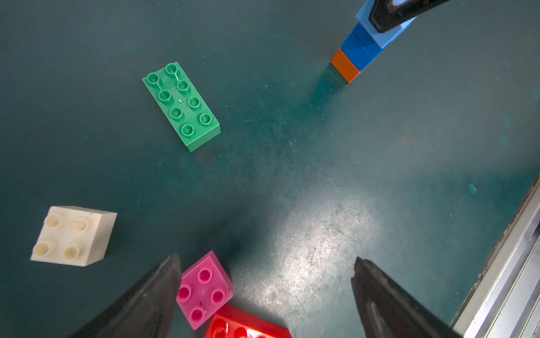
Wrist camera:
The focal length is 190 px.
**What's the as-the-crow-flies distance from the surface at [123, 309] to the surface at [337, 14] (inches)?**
Around 11.4 inches.

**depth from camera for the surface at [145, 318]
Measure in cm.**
Its depth is about 7.2 centimetres.

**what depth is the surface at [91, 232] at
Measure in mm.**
About 125 millimetres from the camera.

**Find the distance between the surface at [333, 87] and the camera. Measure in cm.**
20.0 centimetres.

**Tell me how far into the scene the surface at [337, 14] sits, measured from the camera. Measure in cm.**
Somewhere near 21.8 centimetres.

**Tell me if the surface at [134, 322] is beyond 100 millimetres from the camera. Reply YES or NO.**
NO

